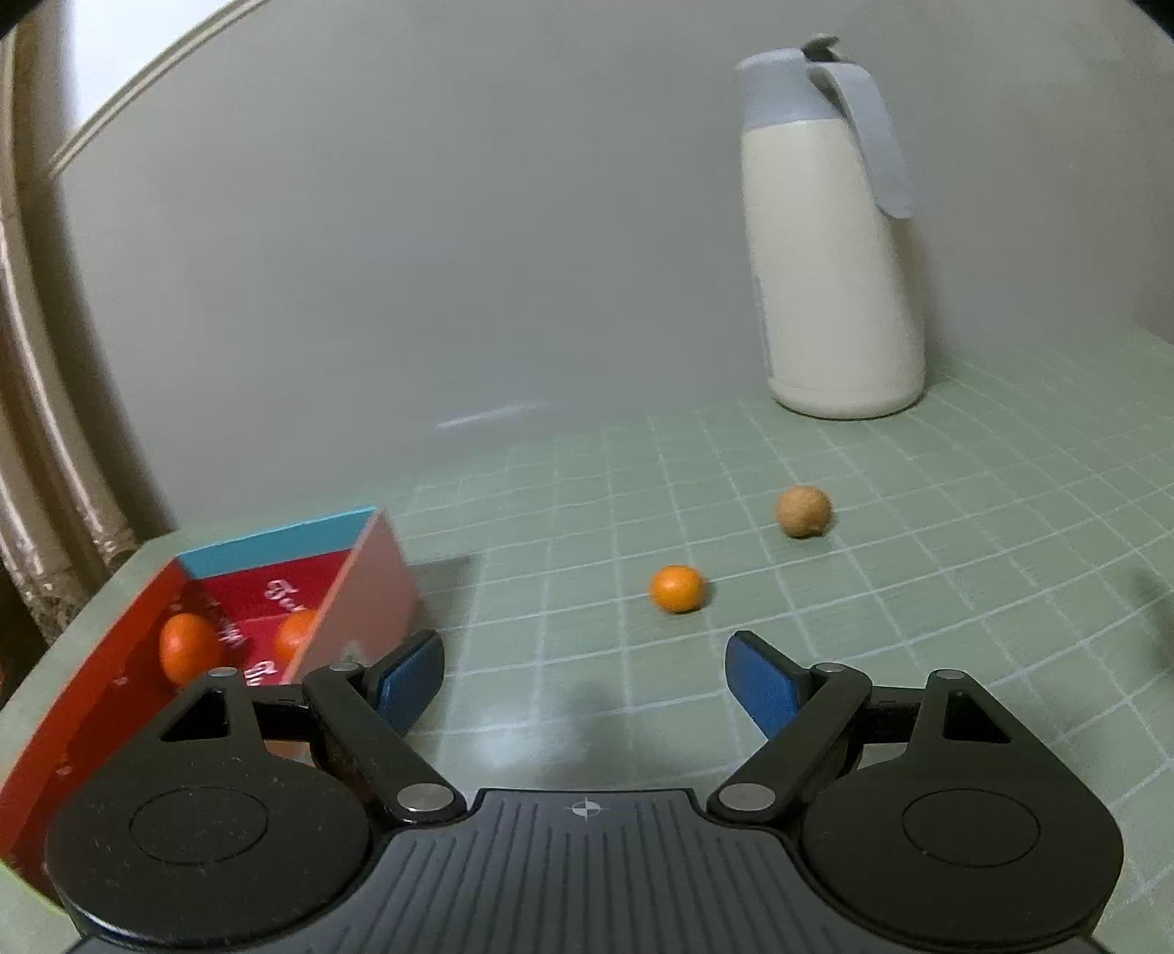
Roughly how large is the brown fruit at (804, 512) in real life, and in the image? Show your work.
Real size ≈ 2.7 cm
Edge pixels: (804, 485), (804, 539)
Size in pixels = 539 − 485 = 54 px
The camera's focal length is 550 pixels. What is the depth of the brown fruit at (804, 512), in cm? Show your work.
Depth = focal length × real size / size in pixels = 550 × 2.7 / 54 = 27.5 cm
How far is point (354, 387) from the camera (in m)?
0.502
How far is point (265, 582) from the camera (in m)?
0.298
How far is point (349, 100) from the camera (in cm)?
36.8
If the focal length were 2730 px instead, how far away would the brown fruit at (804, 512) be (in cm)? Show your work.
Depth = focal length × real size / size in pixels = 2730 × 2.7 / 54 = 136.5 cm
